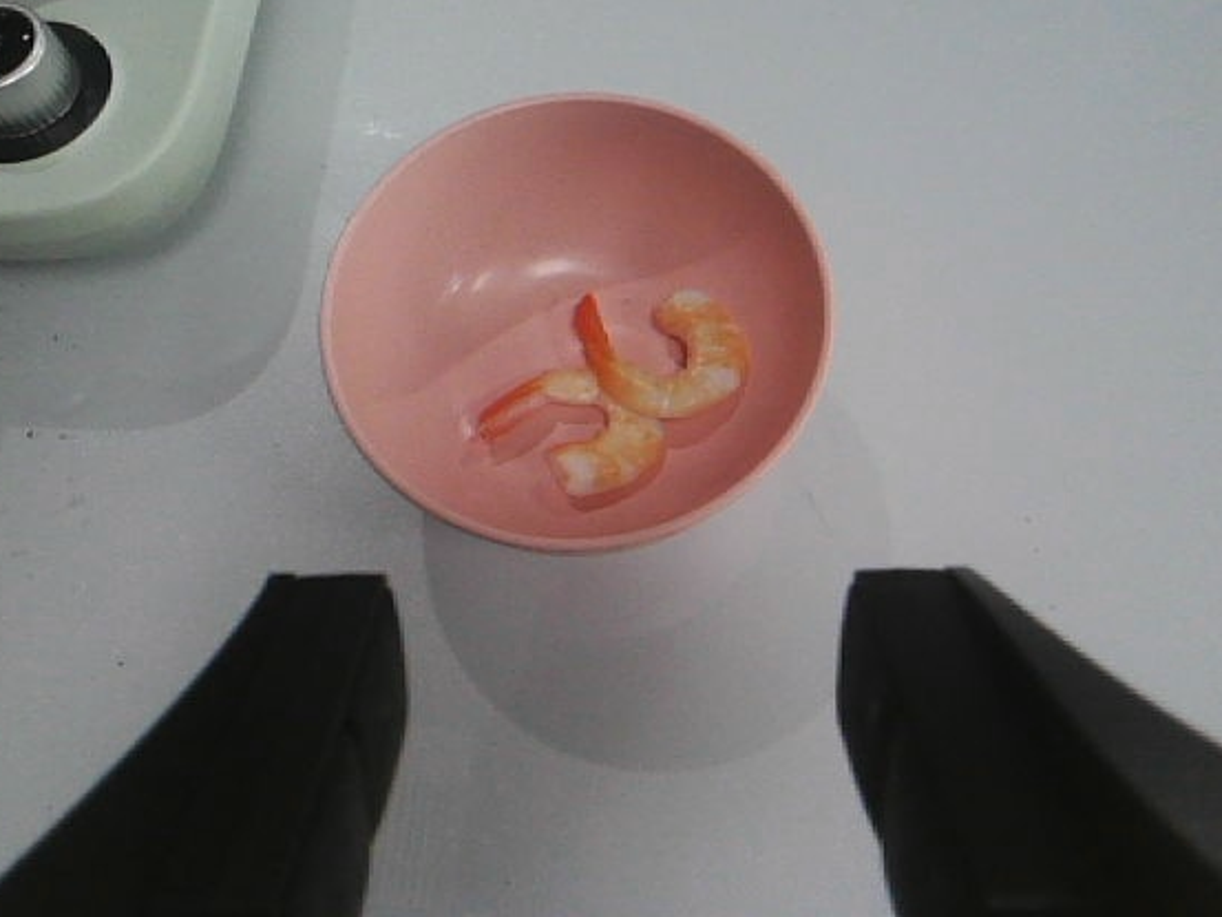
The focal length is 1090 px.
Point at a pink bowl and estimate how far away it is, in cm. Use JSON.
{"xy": [546, 199], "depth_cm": 33.1}
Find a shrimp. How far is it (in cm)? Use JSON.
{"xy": [694, 319], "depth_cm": 32.7}
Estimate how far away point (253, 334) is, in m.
0.352
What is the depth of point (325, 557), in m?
0.319
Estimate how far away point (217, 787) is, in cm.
8.3
